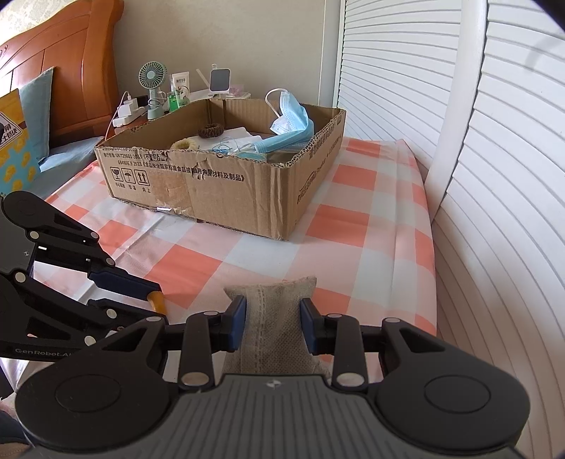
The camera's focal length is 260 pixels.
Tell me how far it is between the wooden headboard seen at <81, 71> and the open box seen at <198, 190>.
Best guess: 0.934 m.

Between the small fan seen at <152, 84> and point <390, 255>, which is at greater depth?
The small fan seen at <152, 84> is further away.

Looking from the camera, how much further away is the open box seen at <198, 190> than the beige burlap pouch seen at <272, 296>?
0.087 m, approximately.

